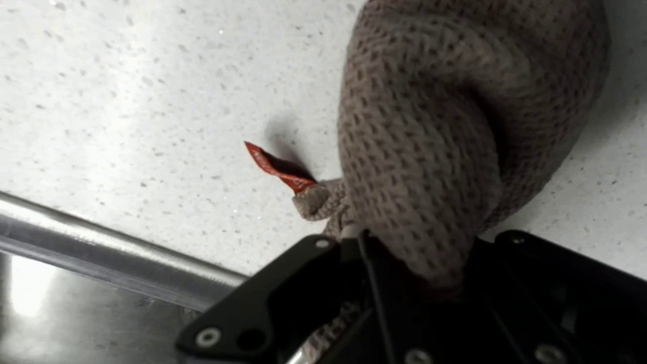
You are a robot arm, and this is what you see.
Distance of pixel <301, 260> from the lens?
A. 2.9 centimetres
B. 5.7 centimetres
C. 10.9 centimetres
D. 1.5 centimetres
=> C
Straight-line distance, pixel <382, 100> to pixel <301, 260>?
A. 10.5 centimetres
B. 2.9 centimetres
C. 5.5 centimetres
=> C
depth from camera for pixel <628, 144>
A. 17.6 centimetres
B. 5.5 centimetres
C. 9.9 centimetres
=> A
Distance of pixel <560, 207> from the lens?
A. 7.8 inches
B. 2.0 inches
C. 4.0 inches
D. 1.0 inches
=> A
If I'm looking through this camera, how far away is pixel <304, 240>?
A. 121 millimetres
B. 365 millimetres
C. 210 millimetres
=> A
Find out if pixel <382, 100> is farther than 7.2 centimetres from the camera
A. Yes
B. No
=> A
